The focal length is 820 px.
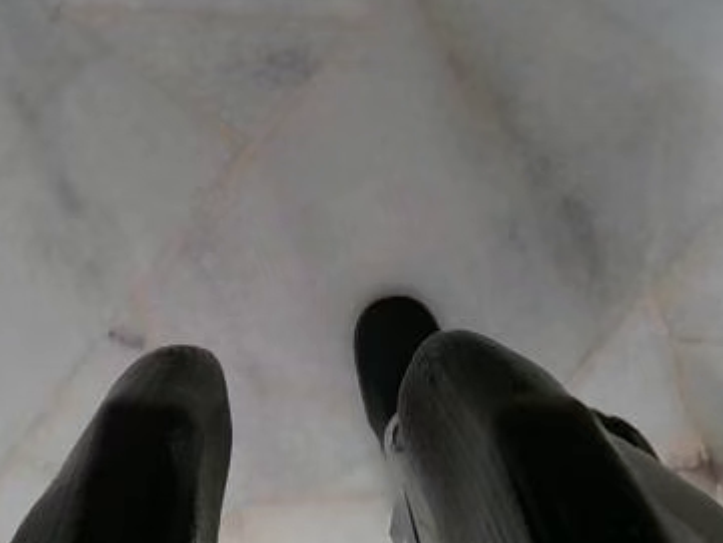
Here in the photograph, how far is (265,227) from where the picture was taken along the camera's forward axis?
656 mm

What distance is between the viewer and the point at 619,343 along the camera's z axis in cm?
65.7

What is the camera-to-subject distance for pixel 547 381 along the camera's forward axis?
0.275 ft

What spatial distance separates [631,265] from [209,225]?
333 mm

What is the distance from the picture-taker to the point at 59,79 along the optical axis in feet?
2.168

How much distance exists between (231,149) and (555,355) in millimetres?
304

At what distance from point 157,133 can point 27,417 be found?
0.858 ft

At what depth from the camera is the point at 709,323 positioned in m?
0.659

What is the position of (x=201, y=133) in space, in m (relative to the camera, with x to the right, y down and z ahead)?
(-0.131, -0.112, 0.659)

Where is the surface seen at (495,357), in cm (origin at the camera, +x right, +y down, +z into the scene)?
(1.4, 0.9, 9.0)

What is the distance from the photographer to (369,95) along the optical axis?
66.2cm

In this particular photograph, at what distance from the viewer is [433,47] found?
665 mm

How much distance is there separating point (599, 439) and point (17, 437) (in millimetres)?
667

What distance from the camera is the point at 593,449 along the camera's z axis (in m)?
0.071

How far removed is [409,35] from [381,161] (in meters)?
0.102

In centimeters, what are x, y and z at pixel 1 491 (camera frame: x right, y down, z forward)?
(-30.4, 18.6, 64.8)

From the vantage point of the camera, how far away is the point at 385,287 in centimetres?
65.5

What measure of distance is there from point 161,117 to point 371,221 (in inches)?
7.55
